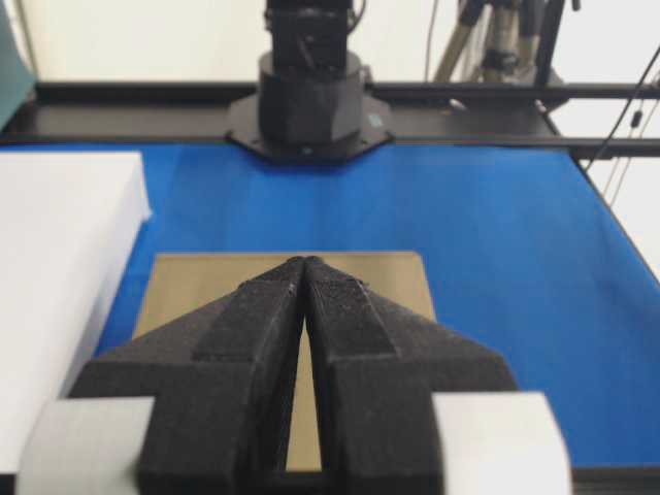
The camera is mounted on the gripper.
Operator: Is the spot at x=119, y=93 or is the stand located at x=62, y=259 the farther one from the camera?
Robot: The spot at x=119, y=93.
